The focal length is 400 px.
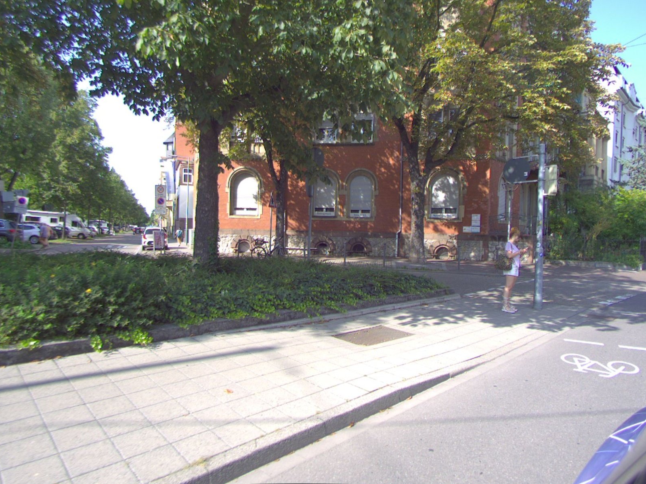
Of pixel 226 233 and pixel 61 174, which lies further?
pixel 61 174

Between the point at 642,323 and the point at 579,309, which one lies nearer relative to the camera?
the point at 642,323

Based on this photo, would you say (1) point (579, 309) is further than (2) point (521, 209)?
No

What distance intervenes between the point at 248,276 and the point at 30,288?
402 cm

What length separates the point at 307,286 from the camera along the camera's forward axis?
708 cm

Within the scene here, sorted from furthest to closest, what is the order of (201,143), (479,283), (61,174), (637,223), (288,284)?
(61,174) > (637,223) > (479,283) > (201,143) > (288,284)

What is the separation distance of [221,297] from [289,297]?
1.10 m

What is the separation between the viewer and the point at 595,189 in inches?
1155

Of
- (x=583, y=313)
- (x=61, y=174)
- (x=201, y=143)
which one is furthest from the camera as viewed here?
(x=61, y=174)

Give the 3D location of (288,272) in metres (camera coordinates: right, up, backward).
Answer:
(-0.66, -0.56, -7.52)

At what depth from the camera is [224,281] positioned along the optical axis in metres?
6.69

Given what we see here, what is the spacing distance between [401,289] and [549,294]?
4548mm

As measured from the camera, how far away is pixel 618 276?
15790mm

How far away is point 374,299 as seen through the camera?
7.72 meters

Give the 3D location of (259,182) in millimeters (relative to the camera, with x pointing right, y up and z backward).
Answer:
(-3602, 3216, -22442)

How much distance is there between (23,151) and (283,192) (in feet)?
111

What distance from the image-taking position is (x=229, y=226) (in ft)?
73.1

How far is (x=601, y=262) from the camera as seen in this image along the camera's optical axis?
63.2 ft

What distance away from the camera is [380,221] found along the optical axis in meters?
22.3

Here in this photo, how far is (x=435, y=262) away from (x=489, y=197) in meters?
5.28

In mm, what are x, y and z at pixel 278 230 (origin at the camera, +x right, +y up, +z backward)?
(-2190, 565, -19451)

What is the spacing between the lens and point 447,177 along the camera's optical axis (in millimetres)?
21554

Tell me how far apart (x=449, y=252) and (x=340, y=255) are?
5.69m
